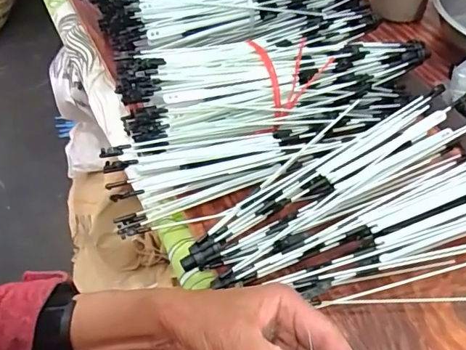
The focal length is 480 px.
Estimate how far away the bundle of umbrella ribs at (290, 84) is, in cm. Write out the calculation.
Endpoints: (122, 97), (426, 54)
Actual size ≈ 33.3 cm
Size in pixels = sqrt((426 - 122)^2 + (97 - 54)^2) = 307 px
Distance from the camera = focal length * actual size / size in pixels = 480 * 33.3 / 307 = 52.1 cm
